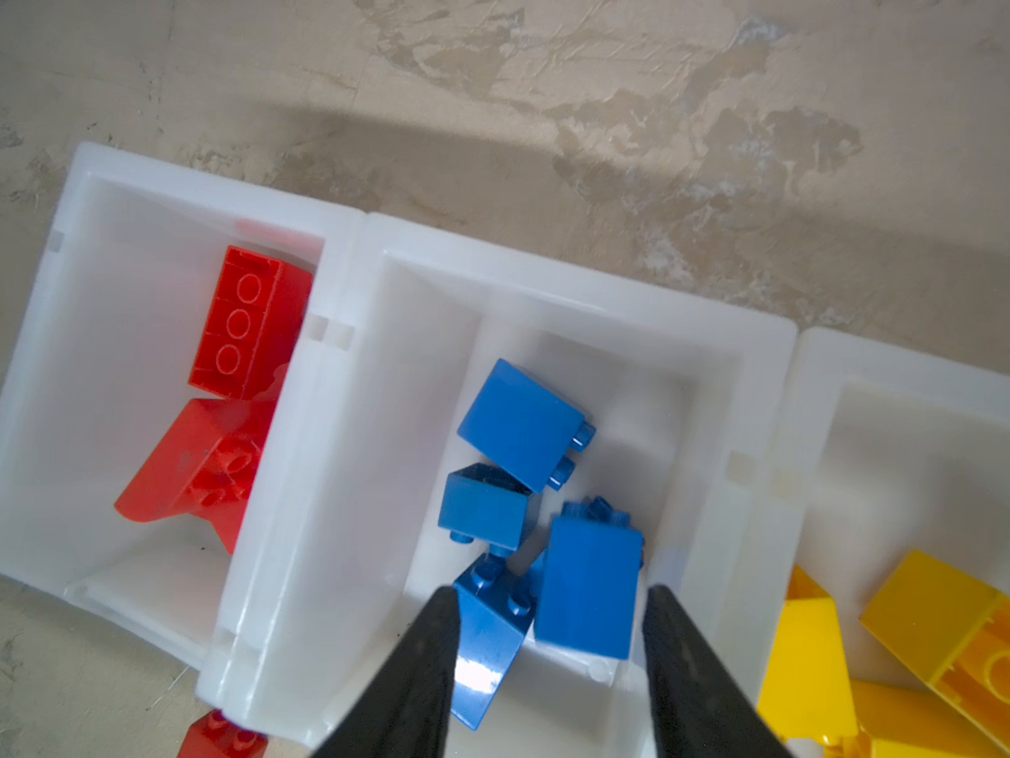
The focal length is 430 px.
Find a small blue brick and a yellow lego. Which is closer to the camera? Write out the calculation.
Small blue brick: at (485, 501), depth ~ 15.8 cm
Yellow lego: at (973, 645), depth ~ 12.3 cm
Depths: 12.3 < 15.8
Closer to the camera: yellow lego
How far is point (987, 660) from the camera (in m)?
0.120
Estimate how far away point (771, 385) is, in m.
0.101
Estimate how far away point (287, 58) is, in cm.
23.7
